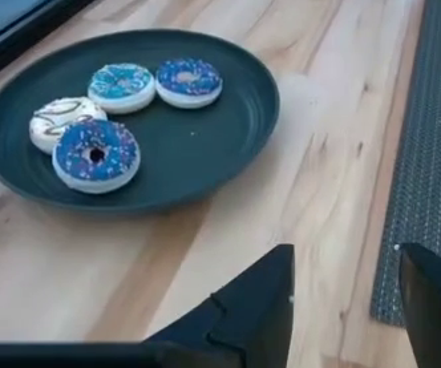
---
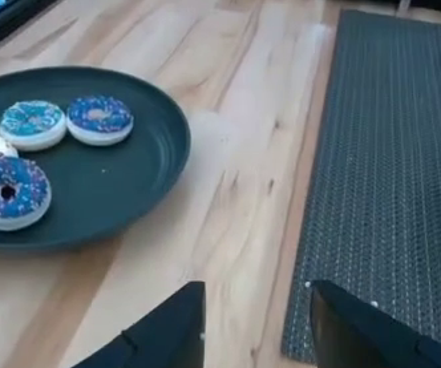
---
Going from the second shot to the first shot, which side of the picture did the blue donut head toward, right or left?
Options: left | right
right
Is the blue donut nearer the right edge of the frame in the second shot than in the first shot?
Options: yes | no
no
